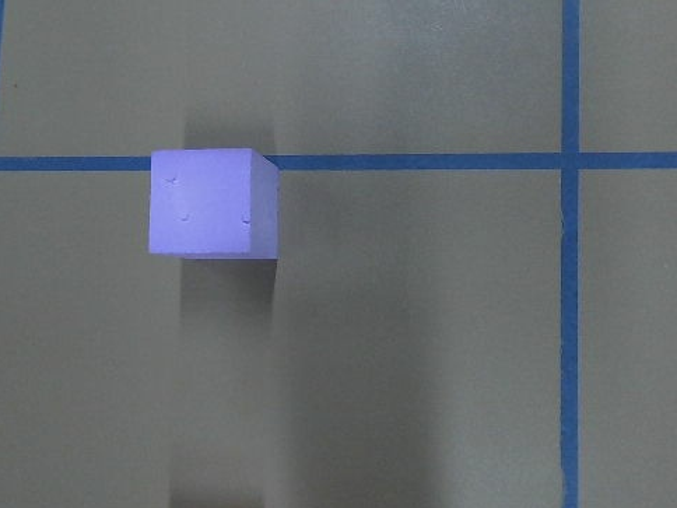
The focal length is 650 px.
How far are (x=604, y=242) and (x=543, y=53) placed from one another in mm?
123

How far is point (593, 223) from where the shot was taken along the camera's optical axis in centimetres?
39.1

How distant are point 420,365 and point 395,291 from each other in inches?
1.90

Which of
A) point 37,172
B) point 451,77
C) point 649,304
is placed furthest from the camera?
point 37,172

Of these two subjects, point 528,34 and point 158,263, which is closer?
point 528,34

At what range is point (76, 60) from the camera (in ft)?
1.50

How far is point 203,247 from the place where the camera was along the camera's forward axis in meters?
0.37

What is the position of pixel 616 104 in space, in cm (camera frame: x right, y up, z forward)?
(16.9, 9.1, 39.4)

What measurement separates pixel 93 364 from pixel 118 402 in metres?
0.03

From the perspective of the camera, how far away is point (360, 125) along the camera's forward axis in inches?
16.48

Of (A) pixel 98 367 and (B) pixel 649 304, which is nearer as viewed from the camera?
(B) pixel 649 304

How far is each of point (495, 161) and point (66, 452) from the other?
13.46 inches

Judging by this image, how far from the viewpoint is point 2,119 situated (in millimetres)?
462

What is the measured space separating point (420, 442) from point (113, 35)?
346mm

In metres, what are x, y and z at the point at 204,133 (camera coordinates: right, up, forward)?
(-0.091, 0.082, 0.435)

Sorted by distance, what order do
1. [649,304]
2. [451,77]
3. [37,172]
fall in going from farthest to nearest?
[37,172], [451,77], [649,304]

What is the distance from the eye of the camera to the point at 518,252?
0.40 meters

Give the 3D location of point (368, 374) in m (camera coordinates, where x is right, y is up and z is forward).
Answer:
(0.019, -0.075, 0.406)

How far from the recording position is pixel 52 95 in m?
0.46

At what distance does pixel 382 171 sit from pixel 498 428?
0.17 metres

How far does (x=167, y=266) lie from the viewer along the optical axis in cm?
43.3

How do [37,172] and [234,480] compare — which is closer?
[234,480]

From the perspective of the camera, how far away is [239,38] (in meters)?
0.44
